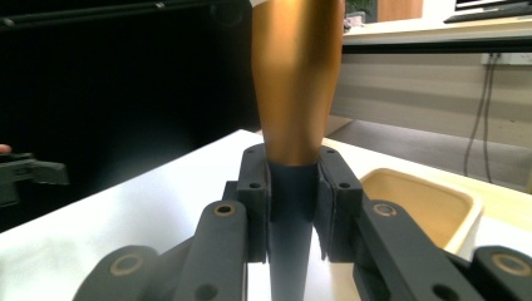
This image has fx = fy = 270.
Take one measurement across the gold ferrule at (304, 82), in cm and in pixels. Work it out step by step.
Actual size ≈ 2.0 cm
Edges: (255, 82), (335, 82)
Size in the image = 335 - 255 = 80 px
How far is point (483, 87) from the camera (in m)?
1.109
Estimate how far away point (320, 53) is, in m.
0.063
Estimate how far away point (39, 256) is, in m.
0.354
